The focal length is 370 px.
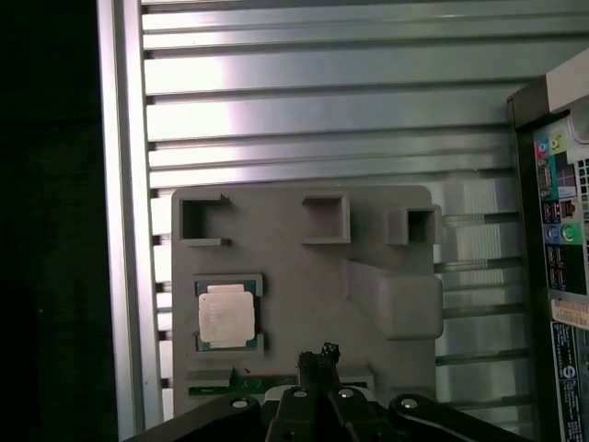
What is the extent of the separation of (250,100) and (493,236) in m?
0.241

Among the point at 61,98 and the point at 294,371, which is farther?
the point at 61,98

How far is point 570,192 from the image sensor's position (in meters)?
0.268

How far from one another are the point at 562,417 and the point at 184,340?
0.317 meters

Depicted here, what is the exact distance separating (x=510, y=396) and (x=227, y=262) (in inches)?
10.65

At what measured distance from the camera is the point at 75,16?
1118mm

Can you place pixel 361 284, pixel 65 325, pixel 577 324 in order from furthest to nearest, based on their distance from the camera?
pixel 65 325, pixel 577 324, pixel 361 284

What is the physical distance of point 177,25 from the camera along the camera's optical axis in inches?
12.30

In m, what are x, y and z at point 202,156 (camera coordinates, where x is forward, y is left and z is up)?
(0.310, 0.077, 0.060)

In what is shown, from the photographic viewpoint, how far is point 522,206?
0.983ft

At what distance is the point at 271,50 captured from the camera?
1.032 feet

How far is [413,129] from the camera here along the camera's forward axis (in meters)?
0.317

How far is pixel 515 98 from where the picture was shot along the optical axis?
0.978ft

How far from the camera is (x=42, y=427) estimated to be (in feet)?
3.632

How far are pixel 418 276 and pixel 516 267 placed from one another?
0.203 meters

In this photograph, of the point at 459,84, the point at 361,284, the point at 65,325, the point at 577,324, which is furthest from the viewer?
the point at 65,325

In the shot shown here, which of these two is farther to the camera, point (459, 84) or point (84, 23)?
point (84, 23)

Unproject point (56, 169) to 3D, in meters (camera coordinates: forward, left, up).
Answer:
(1.124, 0.737, 0.175)

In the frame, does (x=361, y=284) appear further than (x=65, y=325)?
No

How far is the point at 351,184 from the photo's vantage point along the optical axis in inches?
12.37

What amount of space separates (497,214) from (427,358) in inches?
5.51

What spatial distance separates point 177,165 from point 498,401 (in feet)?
1.129

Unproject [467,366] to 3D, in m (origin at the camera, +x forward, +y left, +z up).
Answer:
(0.313, -0.151, -0.121)
